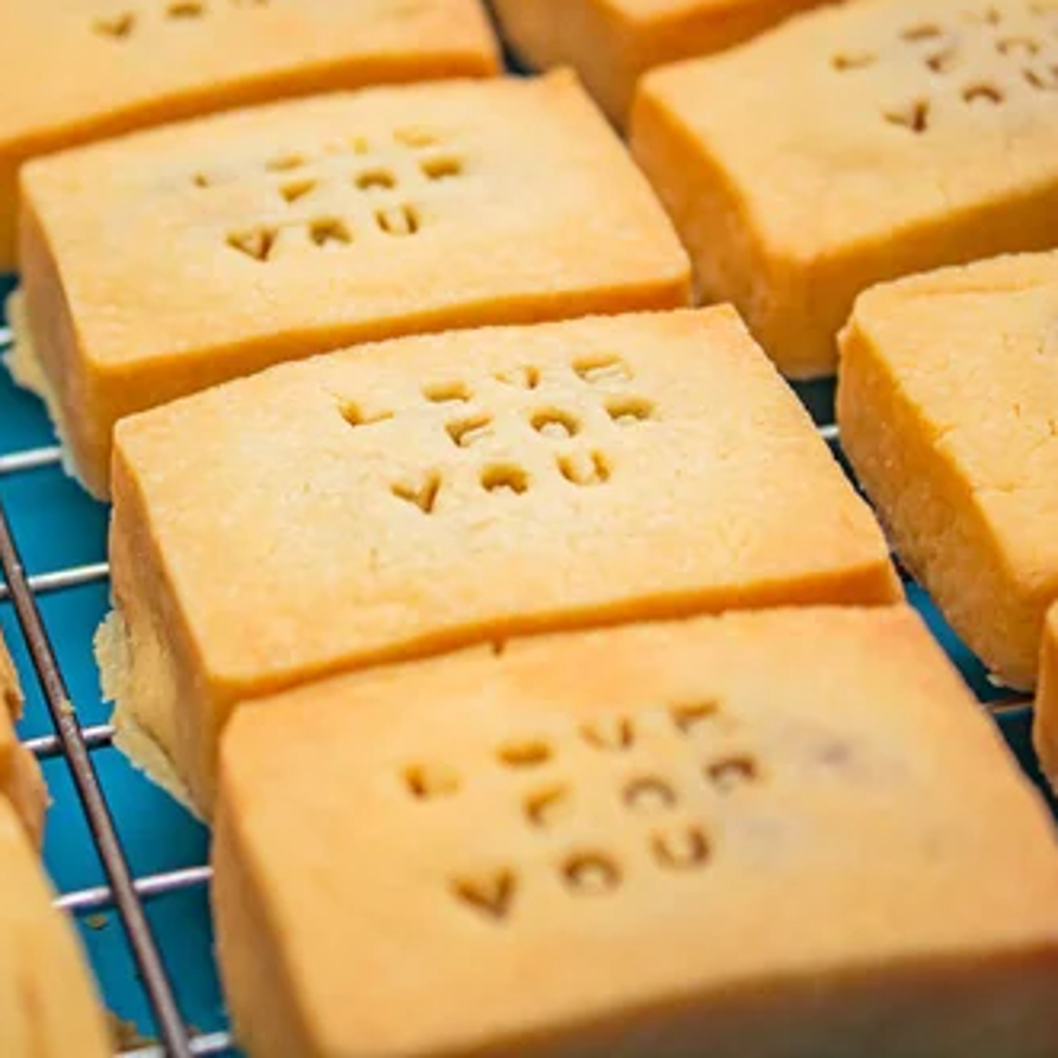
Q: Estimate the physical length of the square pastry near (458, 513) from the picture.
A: 2.0 inches.
